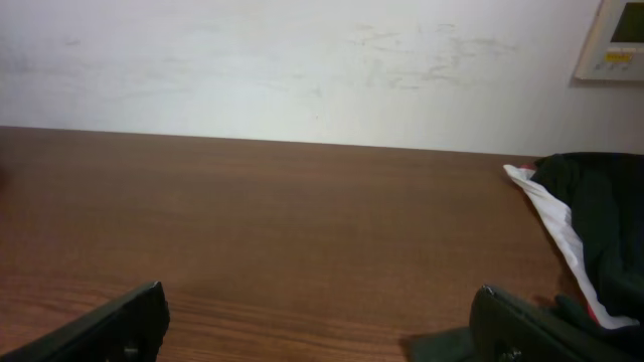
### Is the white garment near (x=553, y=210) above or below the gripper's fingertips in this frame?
Above.

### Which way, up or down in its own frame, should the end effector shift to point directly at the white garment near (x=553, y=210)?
Down.

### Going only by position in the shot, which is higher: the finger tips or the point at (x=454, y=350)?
The finger tips.

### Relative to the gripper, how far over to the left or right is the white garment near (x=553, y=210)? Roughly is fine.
Right 30 cm.

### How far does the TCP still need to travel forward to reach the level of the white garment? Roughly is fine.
30 cm.

